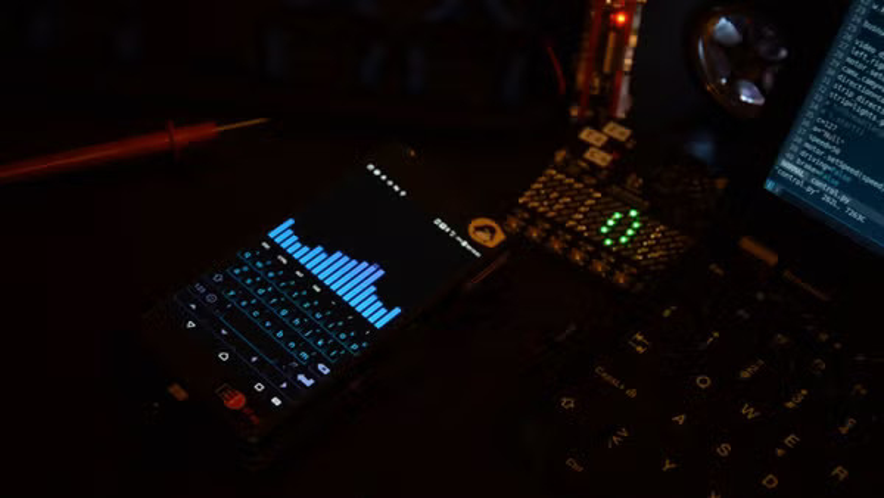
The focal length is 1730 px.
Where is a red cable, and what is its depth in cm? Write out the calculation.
Location: (556, 68)
Edge pixels: (547, 40), (565, 93)
Apparent span = √((565 − 547)² + (93 − 40)²) = 56 px
Actual span ≈ 2.7 cm
Depth = focal length × actual span / apparent span = 1730 × 2.7 / 56 = 83.4 cm
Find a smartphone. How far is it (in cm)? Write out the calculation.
Location: (314, 301)
Edge pixels: (181, 389), (485, 218)
Apparent span = √((485 − 181)² + (389 − 218)²) = 349 px
Actual span ≈ 14.8 cm
Depth = focal length × actual span / apparent span = 1730 × 14.8 / 349 = 73.4 cm
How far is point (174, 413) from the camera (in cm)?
72.1
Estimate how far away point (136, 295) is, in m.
0.765
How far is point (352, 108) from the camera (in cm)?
83.6
